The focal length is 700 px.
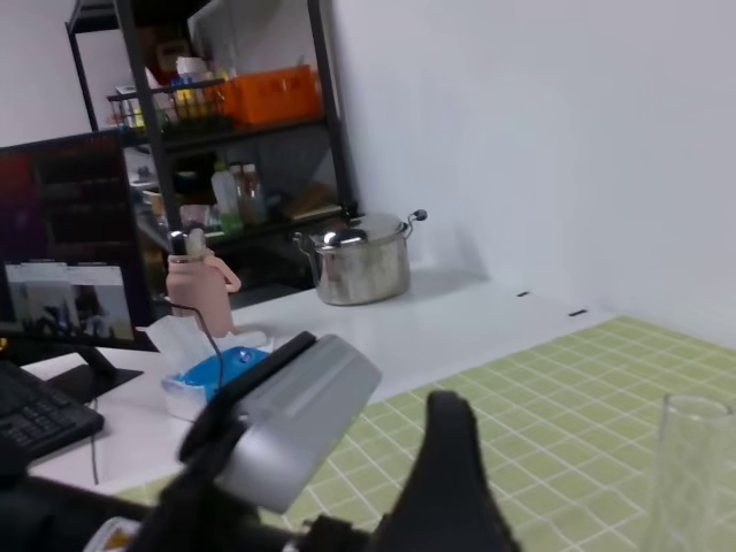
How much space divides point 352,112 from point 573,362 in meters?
1.160

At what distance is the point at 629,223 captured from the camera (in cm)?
106.2

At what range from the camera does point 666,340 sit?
0.985 metres

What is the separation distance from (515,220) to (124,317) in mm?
730

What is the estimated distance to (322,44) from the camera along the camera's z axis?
1892 millimetres

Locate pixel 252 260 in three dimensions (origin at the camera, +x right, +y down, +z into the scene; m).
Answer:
(-0.308, -0.106, 2.082)

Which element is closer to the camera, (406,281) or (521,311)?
(521,311)

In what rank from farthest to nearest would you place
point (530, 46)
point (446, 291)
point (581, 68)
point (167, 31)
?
point (167, 31) > point (446, 291) > point (530, 46) > point (581, 68)

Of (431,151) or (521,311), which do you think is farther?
(431,151)

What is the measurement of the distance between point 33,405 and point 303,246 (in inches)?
25.62

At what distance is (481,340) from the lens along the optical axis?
1.136 metres

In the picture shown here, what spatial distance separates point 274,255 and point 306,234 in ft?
1.718

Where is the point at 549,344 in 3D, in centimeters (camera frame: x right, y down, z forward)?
(28.7, 7.2, 104.2)

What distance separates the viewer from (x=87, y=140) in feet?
3.270

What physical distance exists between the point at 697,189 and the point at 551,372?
12.17 inches

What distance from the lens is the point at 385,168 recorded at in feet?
5.901

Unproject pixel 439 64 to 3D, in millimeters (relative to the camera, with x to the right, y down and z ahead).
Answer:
(173, -477, 1451)

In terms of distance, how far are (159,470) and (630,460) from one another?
0.543 metres

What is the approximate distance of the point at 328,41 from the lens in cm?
194.7

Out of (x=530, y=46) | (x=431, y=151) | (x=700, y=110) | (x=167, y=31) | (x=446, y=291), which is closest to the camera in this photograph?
(x=700, y=110)

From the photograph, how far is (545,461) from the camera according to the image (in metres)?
0.734

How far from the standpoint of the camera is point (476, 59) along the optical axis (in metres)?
1.329

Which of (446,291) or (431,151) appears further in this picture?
(431,151)
